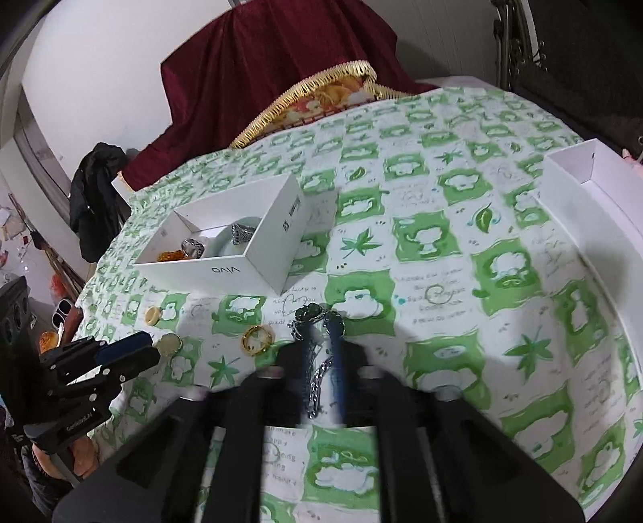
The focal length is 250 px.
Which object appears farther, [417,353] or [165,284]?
[165,284]

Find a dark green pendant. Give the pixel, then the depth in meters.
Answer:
(312, 311), 0.153 meters

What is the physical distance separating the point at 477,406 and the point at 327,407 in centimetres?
7.5

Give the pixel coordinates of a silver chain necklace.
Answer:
(317, 381)

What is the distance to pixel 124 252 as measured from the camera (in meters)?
0.390

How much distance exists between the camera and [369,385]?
0.075 meters

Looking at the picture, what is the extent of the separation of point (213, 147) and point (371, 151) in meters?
0.389

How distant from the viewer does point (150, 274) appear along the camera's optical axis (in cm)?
21.7

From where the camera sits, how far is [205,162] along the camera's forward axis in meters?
0.481

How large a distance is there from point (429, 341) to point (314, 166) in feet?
0.763

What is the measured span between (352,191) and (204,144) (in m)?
0.418

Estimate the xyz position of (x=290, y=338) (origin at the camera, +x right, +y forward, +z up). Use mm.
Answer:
(-18, 148, -47)

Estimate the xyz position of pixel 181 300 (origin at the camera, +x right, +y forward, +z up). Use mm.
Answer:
(-136, 215, -36)

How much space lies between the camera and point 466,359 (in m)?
0.100

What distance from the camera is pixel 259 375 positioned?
80 millimetres

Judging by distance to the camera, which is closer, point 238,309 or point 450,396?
point 450,396

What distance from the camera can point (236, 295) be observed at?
19.1 cm

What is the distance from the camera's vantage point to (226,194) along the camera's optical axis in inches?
9.13

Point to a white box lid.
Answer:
[595,193]

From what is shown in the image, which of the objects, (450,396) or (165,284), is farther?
(165,284)
